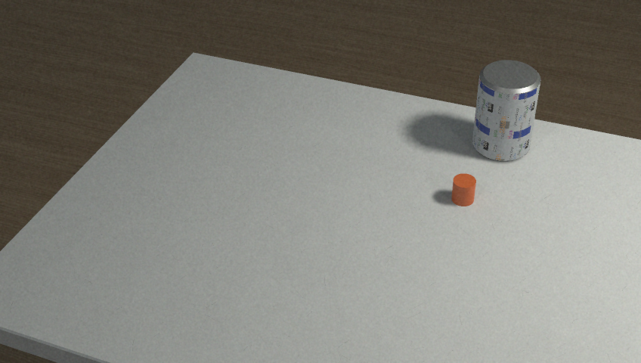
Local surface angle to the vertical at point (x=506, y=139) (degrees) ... 0
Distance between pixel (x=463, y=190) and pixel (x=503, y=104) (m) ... 0.119
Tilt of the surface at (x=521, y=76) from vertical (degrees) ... 90
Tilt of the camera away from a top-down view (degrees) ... 51
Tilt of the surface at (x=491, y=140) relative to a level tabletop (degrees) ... 90
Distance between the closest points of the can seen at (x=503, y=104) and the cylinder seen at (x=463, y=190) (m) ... 0.072
